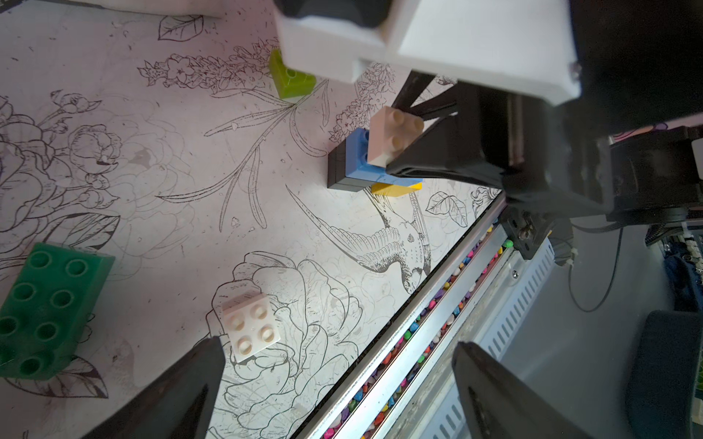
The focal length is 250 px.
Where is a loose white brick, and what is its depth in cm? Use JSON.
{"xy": [251, 328], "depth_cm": 17.1}
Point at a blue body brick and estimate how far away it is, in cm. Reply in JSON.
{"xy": [357, 156], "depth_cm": 18.2}
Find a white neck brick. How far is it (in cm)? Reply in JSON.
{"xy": [396, 132], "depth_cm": 15.8}
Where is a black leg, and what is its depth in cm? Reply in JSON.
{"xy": [337, 171], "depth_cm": 21.2}
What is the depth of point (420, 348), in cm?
24.9
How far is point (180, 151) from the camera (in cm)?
18.6
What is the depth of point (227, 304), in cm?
18.6
